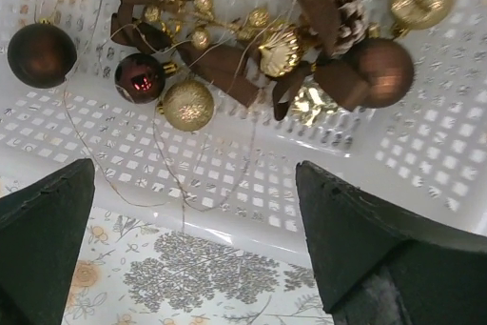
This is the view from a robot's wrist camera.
Scanning the image column by column from right to left, which do you reach first, the gold ball at (189, 100) or the brown ball at (379, 60)? -> The brown ball
Should a gripper that must stay clear of the gold ball at (189, 100) avoid moving right from the brown ball at (379, 60), as seen by the camera? -> No
